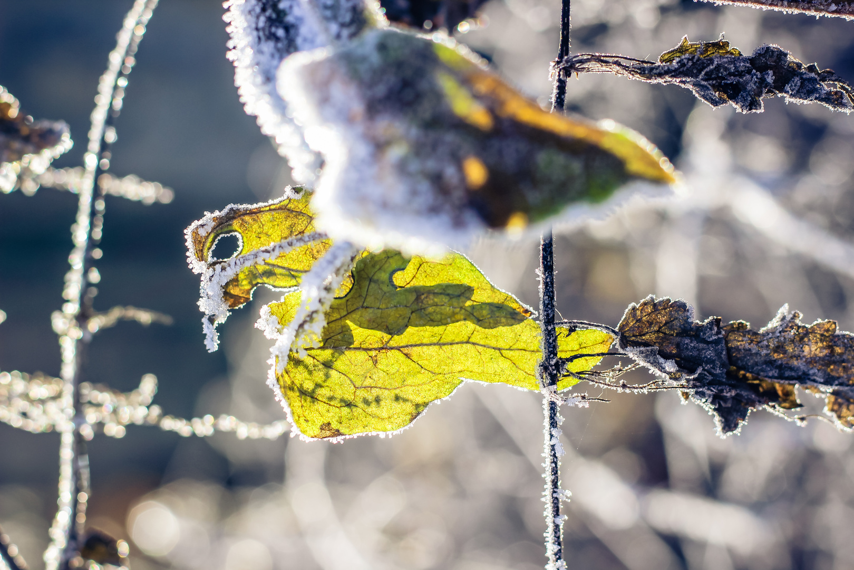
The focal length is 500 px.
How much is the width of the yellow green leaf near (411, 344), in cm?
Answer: roughly 2.8 centimeters
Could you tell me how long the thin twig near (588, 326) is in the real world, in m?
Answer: Approximately 0.011 meters.
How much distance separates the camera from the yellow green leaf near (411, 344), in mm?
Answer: Roughly 88 millimeters from the viewpoint.
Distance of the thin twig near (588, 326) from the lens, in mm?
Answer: Estimated at 84 millimeters.
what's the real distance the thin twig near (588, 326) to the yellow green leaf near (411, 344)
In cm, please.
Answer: I get 3.0 centimeters.
